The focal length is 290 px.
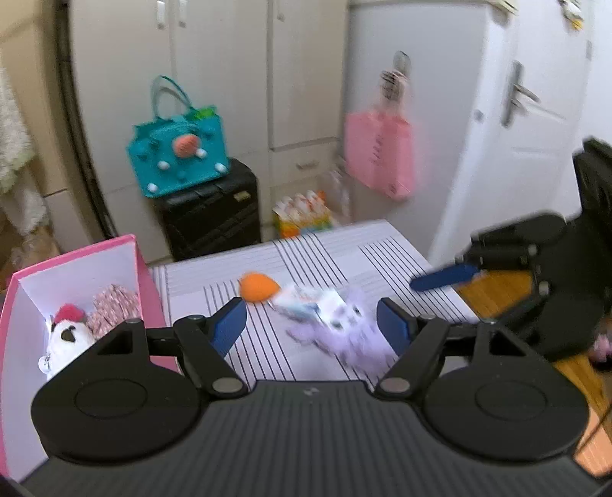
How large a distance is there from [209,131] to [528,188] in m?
1.264

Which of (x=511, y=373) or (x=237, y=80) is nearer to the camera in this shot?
(x=511, y=373)

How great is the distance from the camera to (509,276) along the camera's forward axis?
51.34 inches

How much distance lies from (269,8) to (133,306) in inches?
39.18

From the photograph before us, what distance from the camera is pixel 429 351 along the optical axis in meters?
0.073

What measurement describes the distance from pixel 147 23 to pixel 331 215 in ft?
3.633

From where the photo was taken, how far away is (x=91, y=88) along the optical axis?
605 mm

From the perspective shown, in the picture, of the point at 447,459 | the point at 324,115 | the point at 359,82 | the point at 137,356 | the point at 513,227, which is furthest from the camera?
the point at 324,115

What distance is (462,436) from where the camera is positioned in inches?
1.52

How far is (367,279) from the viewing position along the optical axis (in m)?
0.404

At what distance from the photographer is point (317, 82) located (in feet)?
3.365

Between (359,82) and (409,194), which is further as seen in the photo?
(359,82)

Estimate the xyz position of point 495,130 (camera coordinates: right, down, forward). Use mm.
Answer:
(565, -319, 686)

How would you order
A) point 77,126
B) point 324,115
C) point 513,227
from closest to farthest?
point 513,227, point 77,126, point 324,115

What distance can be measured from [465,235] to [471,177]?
27.0 cm

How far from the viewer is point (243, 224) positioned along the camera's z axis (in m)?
0.970

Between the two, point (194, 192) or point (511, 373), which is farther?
point (194, 192)

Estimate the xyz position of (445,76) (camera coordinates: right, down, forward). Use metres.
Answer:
(0.393, -0.461, 0.661)

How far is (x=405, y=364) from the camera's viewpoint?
0.068 meters

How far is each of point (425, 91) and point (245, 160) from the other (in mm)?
709

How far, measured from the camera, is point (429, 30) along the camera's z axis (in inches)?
25.12

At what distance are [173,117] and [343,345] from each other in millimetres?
844

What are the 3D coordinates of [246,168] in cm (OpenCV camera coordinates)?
(-21.1, -23.1, 93.6)
